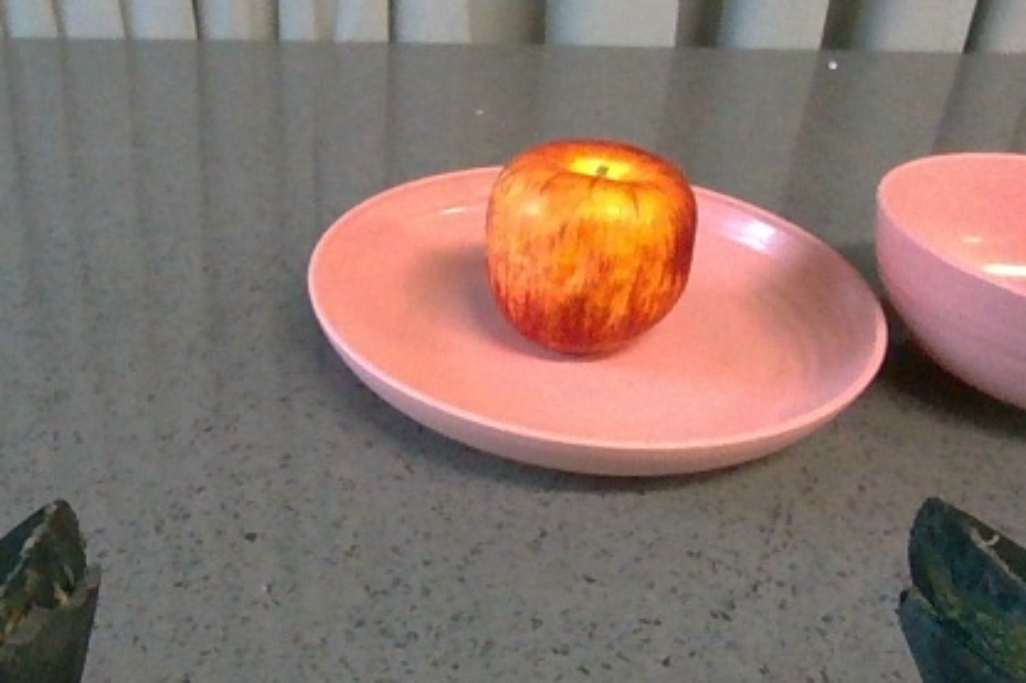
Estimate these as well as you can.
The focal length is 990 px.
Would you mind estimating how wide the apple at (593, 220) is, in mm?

65

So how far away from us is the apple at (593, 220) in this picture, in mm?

301

